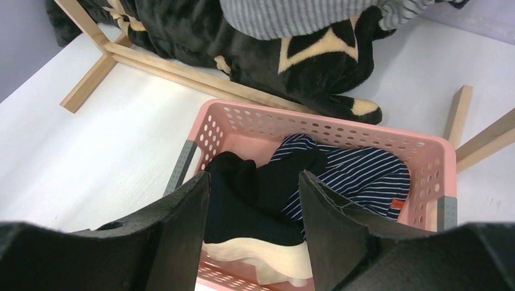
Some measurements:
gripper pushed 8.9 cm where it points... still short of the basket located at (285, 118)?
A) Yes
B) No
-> A)
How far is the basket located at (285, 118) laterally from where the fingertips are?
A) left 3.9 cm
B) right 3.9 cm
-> B)
